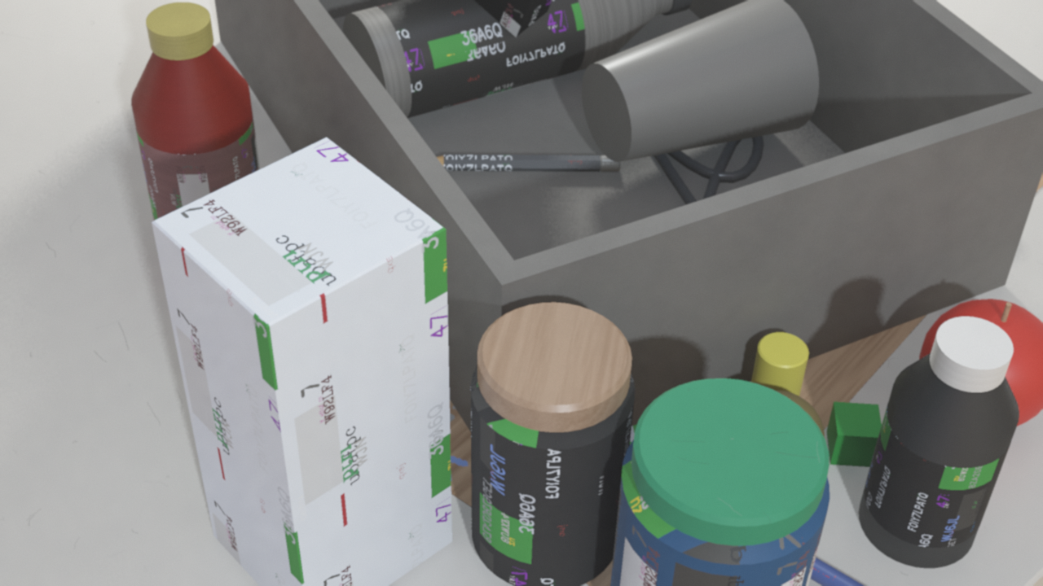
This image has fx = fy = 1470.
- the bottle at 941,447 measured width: 50 millimetres.
